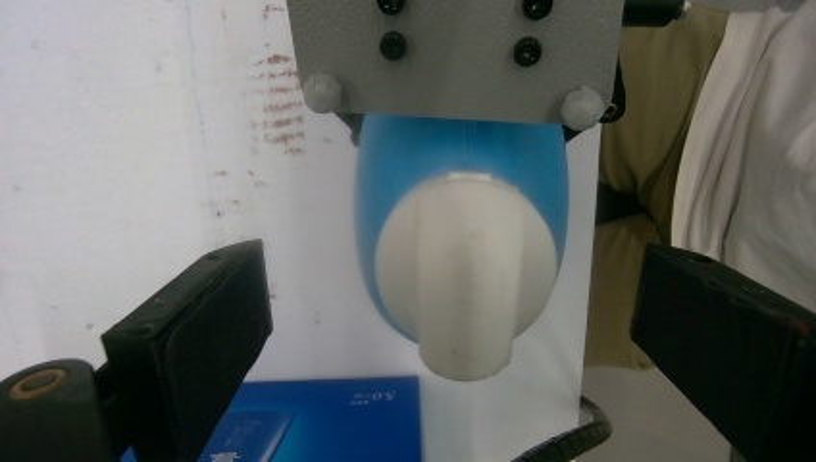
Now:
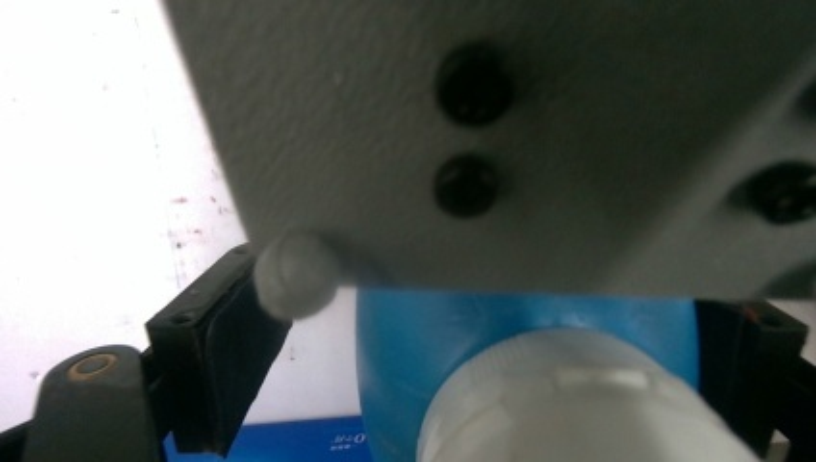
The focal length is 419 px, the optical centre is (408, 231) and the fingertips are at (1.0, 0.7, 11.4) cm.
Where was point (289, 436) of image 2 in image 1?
[313, 392]
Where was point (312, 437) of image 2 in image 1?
[334, 394]
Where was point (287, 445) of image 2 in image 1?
[312, 399]
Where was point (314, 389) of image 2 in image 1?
[334, 353]
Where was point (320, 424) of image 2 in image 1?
[340, 383]
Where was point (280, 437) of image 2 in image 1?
[306, 393]
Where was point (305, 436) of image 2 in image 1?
[327, 392]
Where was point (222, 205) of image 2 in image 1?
[258, 178]
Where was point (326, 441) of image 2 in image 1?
[346, 397]
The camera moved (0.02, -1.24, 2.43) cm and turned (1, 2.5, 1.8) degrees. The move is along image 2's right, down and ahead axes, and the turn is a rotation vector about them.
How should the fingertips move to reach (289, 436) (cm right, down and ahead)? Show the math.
Same point in image 1: (313, 392)
Lens distortion: small
With the camera's turn undone = (313, 392) rotated by (-1, -2.5, -1.8) degrees = (298, 405)
Disparity in y = 405 - 436 = -31 px
Pixels from centre = 405 - 231 = 174 px
Depth = (focal length * move down - pixels from centre * move ahead) / disparity = (419 * (-1.24) - 174 * 2.43) / (-31) = (-519.56 - 422.82) / (-31) = -942.38 / (-31) = 30.4 cm
Right of the camera = (x - centre x) * depth / focal length = (289 - 408) * 30.4 / 419 = -8.6 cm
Down from the camera = (y - centre y) * depth / focal length = (436 - 231) * 30.4 / 419 = 14.9 cm
Offset = (right, down, depth) - fingertips = (-8.6, 14.9, 30.4) - (1.0, 0.7, 11.4) = (-9.6, 14.2, 19.0) cm
Would the fingertips close on that exact spot? no
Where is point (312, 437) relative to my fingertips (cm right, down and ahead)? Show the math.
Same point in image 1: (334, 394)
Lens distortion: small
With the camera's turn undone = (334, 394) rotated by (-1, -2.5, -1.8) degrees = (320, 406)
Disparity in y = 406 - 437 = -31 px
Pixels from centre = 406 - 231 = 175 px
Depth = (focal length * move down - pixels from centre * move ahead) / disparity = (419 * (-1.24) - 175 * 2.43) / (-31) = (-519.56 - 425.25) / (-31) = -944.81 / (-31) = 30.5 cm
Right of the camera = (x - centre x) * depth / focal length = (312 - 408) * 30.5 / 419 = -7.0 cm
Down from the camera = (y - centre y) * depth / focal length = (437 - 231) * 30.5 / 419 = 15.0 cm
Offset = (right, down, depth) - fingertips = (-7.0, 15.0, 30.5) - (1.0, 0.7, 11.4) = (-8.0, 14.3, 19.1) cm
Would the fingertips close on that exact spot? no
